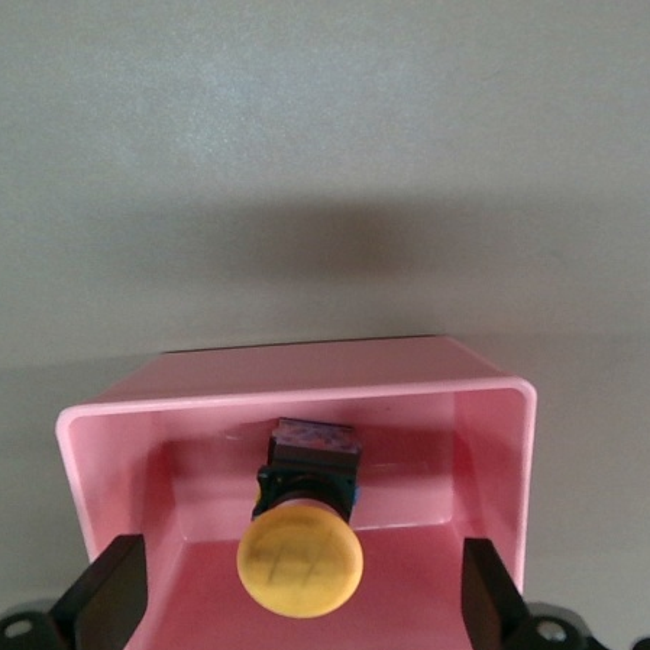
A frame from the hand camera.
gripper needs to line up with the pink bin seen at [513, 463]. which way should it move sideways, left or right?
Right.

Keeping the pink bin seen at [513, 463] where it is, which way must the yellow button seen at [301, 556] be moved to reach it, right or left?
Right.

